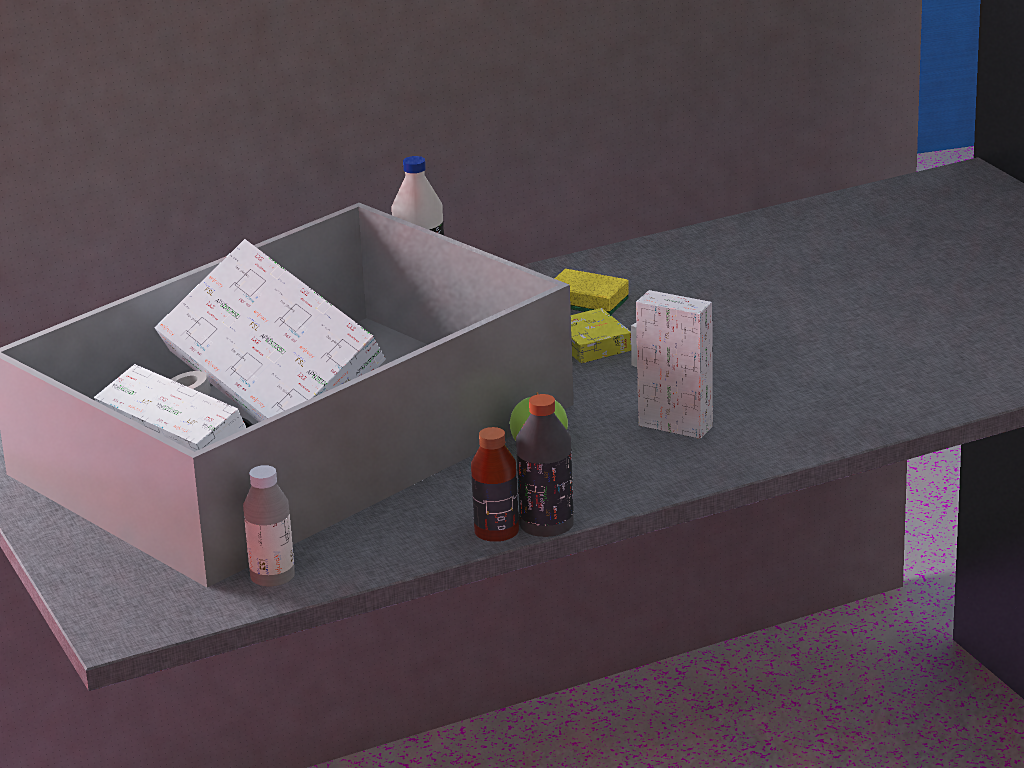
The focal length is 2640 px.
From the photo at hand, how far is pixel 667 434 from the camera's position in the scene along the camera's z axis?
3311mm

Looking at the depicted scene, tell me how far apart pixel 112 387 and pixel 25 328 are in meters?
0.546

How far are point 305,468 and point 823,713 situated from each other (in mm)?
1498

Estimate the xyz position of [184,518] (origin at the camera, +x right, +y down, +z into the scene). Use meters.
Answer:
(-0.373, 0.153, 3.010)

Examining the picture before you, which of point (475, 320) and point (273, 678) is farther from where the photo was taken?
point (273, 678)

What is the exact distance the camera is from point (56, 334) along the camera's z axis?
3.262m

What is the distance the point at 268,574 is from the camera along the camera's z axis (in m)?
3.017

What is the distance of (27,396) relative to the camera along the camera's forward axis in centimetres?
317.8

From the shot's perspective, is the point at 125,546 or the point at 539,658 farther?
the point at 539,658

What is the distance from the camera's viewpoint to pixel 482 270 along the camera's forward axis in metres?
3.416

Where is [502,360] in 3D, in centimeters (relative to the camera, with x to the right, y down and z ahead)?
(-1.2, -2.9, 326.9)

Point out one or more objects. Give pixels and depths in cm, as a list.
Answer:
- bottle [268, 529]: 299.0 cm

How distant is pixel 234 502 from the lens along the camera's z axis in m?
3.017

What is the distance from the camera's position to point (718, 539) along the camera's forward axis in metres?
4.410

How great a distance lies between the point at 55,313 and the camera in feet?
12.170

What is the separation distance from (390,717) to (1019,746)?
3.299ft

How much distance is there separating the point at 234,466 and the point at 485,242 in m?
1.057
